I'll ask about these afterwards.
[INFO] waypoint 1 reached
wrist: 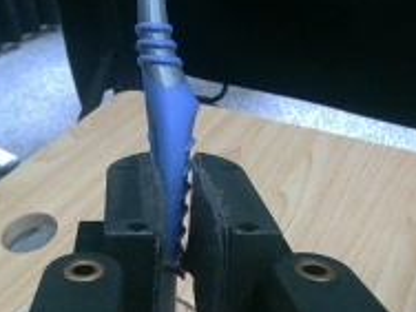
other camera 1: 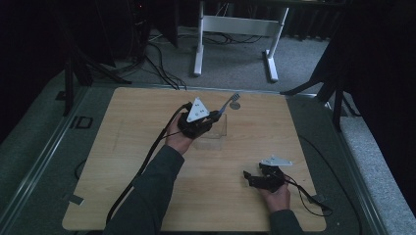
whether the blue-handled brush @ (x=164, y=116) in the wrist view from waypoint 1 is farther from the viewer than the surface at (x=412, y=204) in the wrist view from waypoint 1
no
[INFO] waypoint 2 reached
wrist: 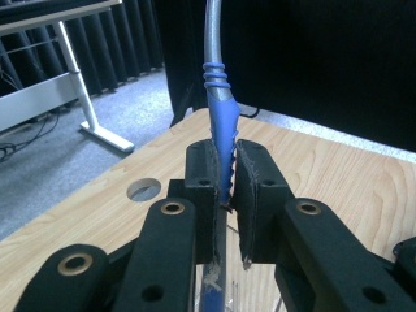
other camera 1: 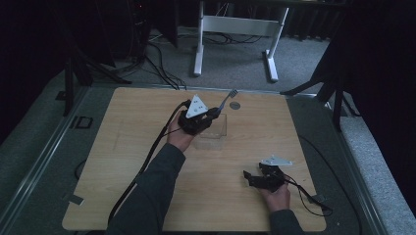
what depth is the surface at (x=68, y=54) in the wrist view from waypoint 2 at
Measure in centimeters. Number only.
142.9
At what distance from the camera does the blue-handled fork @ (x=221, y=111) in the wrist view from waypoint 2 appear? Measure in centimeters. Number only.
9.7
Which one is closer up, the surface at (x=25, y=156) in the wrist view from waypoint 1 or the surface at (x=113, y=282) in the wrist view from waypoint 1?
surface at (x=113, y=282) in the wrist view from waypoint 1
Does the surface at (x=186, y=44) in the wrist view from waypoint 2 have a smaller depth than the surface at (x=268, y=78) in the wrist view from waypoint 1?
no
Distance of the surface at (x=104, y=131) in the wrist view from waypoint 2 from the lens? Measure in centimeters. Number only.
165.0
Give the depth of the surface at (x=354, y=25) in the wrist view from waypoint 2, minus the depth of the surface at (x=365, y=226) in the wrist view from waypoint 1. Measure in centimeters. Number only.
32.4
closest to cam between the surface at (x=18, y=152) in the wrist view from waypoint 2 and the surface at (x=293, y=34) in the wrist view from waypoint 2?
surface at (x=293, y=34) in the wrist view from waypoint 2
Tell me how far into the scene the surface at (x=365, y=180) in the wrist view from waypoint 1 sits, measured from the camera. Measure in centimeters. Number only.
43.7
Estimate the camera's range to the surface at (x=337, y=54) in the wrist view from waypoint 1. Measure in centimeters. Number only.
88.7
